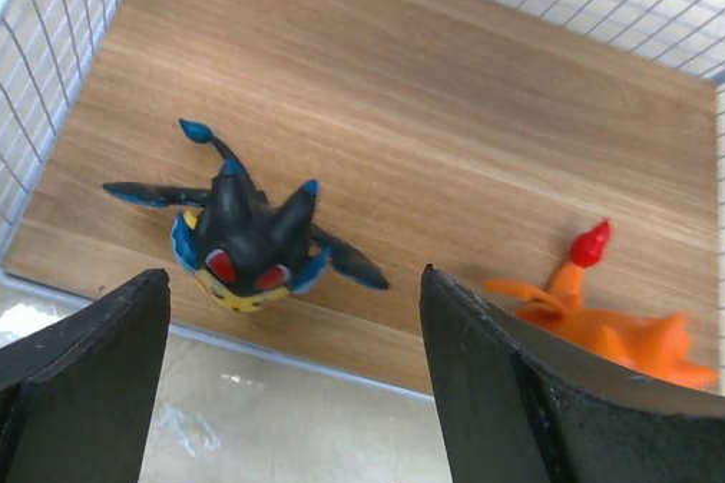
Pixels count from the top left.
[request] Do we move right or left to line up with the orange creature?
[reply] Right.
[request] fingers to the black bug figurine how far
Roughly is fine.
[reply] Roughly 13 mm.
